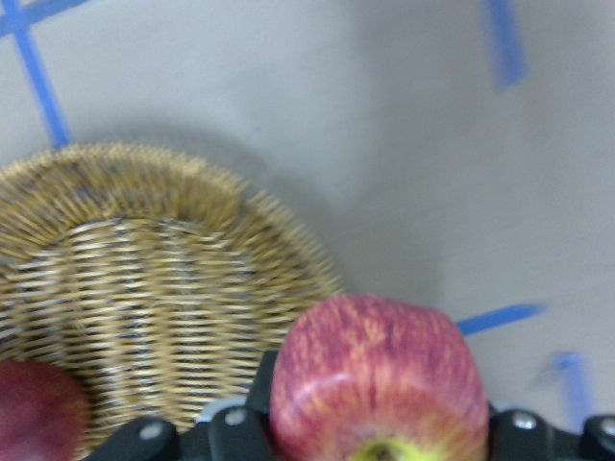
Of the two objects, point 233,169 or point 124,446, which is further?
point 233,169

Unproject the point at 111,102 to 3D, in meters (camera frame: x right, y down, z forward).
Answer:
(-0.112, -0.070, 0.245)

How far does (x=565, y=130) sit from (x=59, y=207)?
0.273m

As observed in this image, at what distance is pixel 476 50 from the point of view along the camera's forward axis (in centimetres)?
23.4

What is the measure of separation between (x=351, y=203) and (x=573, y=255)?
13.0 centimetres

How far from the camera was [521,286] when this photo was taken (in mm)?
259

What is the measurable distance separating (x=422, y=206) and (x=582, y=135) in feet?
0.305

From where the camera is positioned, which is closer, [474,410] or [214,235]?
[474,410]

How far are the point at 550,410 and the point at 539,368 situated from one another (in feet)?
0.097

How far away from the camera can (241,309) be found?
25.8cm

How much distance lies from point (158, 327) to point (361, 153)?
15.4 centimetres

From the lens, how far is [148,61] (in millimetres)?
240

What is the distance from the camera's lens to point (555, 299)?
0.260 m

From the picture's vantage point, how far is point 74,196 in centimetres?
23.3

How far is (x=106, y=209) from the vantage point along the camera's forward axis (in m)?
0.241

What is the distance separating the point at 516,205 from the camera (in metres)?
0.250

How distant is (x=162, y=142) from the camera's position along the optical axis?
248 millimetres

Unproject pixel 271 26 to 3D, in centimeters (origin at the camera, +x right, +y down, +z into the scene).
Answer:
(-2.3, -10.7, 23.5)

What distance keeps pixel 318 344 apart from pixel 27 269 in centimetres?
21.0

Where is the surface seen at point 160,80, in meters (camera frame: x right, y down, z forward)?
(-0.084, -0.081, 0.242)

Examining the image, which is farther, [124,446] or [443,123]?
[443,123]
